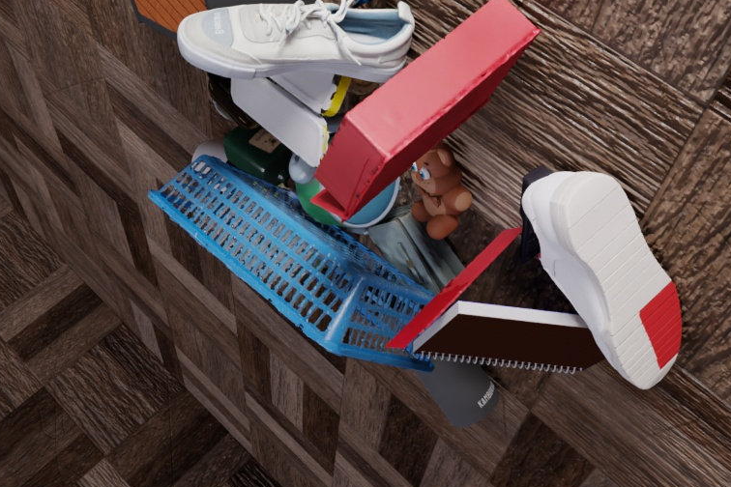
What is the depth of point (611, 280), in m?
0.836
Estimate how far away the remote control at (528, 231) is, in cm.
93.9
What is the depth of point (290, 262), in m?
1.078
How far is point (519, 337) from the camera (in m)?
0.970
